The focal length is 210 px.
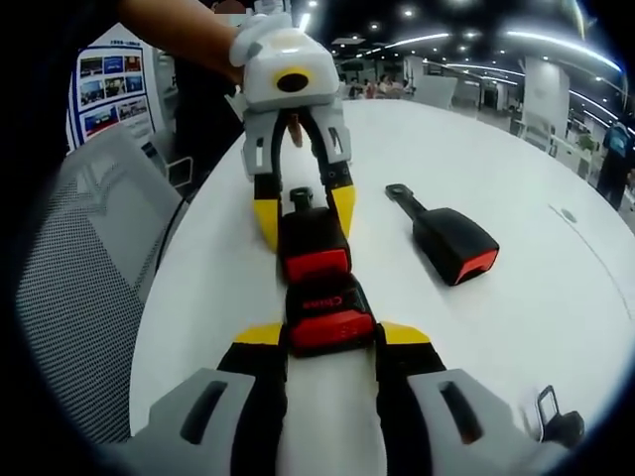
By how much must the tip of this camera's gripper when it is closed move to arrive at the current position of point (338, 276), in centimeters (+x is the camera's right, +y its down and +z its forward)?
(0.6, -3.4, 1.1)

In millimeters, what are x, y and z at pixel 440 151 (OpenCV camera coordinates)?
(245, -176, 370)

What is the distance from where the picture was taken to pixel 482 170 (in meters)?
0.297

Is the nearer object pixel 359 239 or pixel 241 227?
pixel 359 239

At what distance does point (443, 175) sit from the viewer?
282 millimetres

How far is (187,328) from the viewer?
13.1cm

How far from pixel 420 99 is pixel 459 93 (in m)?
4.540

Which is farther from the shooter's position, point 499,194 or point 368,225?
point 499,194

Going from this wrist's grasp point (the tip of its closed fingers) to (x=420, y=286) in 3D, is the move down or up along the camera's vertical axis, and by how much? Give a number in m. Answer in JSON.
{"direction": "up", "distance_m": 0.023}

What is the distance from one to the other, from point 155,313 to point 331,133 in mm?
241

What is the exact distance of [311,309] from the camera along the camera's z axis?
4.53 inches

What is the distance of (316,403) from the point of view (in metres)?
0.091

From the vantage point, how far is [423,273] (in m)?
0.153

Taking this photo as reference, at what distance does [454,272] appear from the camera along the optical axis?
12.9cm

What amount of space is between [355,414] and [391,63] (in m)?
6.791

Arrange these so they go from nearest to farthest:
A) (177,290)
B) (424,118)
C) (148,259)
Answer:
(177,290) < (148,259) < (424,118)

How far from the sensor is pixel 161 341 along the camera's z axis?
0.119 m

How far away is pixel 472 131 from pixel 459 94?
17.744 feet

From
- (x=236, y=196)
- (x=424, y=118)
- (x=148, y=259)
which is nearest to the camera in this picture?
(x=148, y=259)

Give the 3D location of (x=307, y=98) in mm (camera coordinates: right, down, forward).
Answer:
(-14, -111, 145)

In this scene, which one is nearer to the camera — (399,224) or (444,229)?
(444,229)

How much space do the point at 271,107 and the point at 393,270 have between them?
17.1 cm

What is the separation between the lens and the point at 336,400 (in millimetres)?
91

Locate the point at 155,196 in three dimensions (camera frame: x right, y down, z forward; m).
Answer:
(-0.257, -0.058, 0.240)

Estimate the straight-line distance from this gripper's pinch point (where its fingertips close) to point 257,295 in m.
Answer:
0.065

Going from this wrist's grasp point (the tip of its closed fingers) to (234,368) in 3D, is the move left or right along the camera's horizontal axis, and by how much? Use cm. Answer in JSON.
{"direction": "left", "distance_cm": 3.8}

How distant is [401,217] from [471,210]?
0.098 metres
